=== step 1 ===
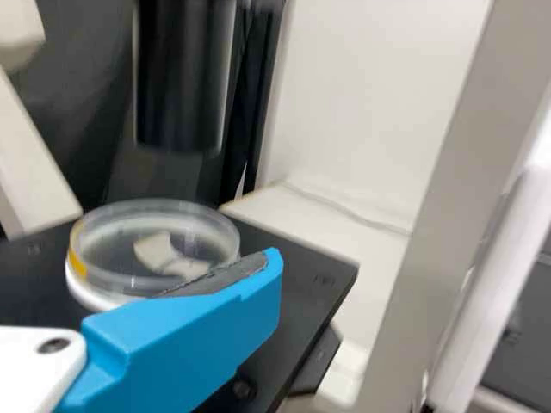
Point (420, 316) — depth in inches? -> Close to 6.4 inches.
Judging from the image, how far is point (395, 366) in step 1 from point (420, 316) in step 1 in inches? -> I get 1.2 inches.
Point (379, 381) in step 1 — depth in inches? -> Estimated at 7.2 inches.
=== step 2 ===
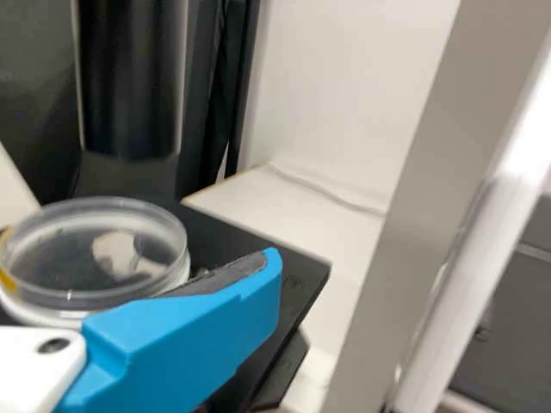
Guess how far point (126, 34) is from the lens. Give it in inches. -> Somewhere near 6.0 inches.
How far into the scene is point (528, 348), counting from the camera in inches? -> It's about 11.0 inches away.
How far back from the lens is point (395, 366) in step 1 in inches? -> Close to 6.9 inches.
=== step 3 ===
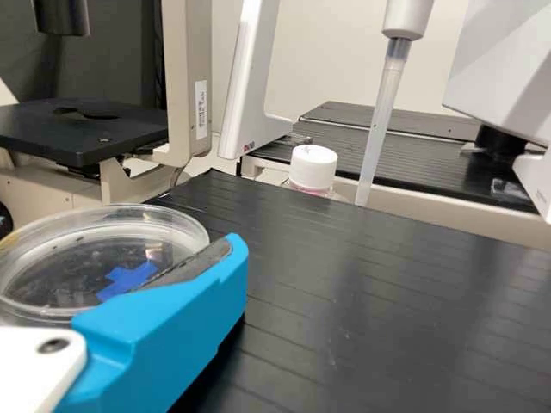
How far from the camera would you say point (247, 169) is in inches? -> About 15.9 inches from the camera.
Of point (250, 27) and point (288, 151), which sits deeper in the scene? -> Looks like point (288, 151).
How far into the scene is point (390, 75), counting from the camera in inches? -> Looks like 13.0 inches.
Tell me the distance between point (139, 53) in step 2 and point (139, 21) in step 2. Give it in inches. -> ~0.5 inches
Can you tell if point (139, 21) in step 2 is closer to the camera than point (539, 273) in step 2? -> yes
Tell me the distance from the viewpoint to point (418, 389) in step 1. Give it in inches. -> The camera is 6.9 inches from point (418, 389) in step 1.
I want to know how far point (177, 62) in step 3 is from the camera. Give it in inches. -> Estimated at 12.3 inches.
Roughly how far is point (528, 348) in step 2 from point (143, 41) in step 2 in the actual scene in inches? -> It's about 12.3 inches.
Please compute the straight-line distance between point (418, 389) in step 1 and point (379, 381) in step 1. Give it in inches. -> approx 0.7 inches
